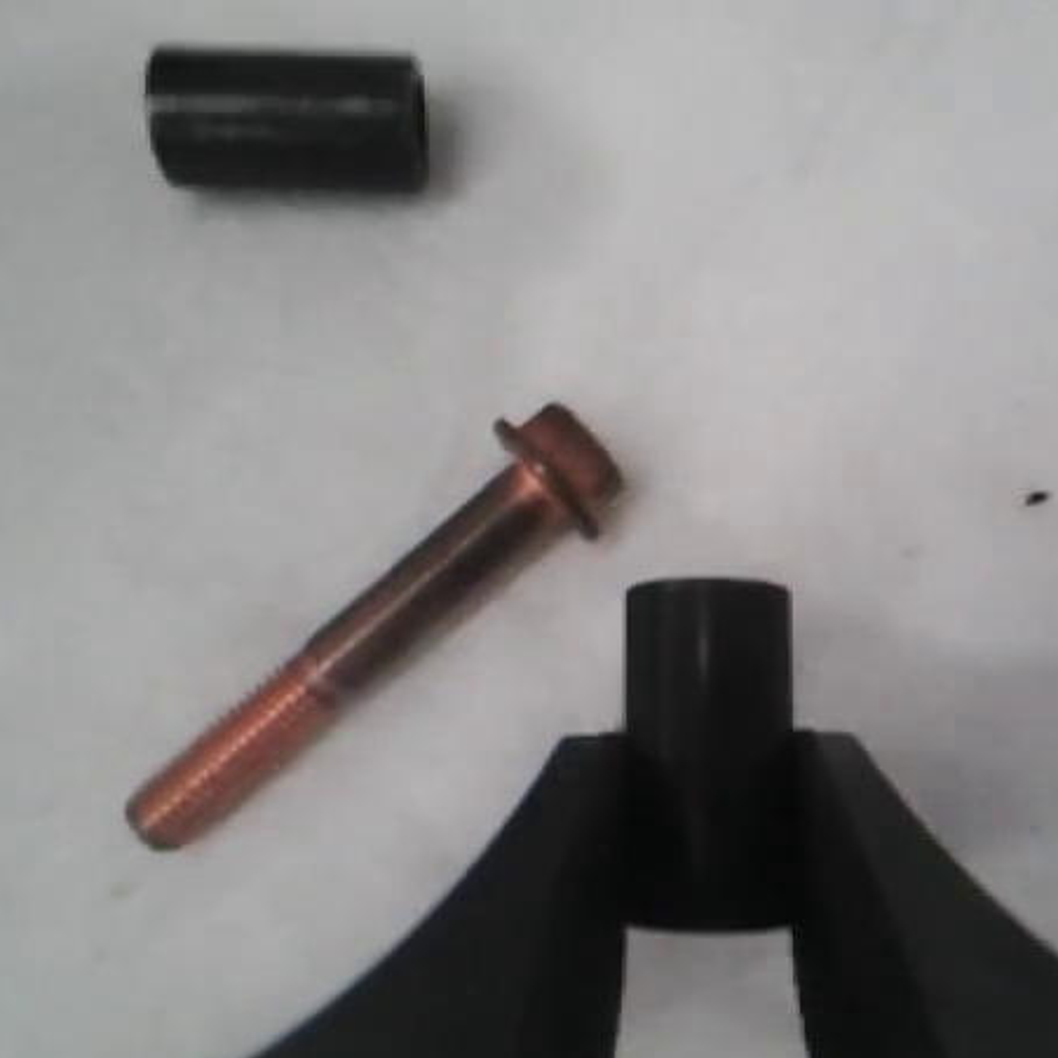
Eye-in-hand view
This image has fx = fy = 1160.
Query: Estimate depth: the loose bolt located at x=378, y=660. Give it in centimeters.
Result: 14.3 centimeters
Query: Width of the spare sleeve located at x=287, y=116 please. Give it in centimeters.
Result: 1.7 centimeters
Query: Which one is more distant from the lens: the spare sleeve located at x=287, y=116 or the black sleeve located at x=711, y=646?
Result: the spare sleeve
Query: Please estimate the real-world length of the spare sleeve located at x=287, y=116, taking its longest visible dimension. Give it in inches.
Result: 1.3 inches
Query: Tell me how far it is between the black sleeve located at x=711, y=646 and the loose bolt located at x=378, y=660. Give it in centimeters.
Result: 4.9 centimeters
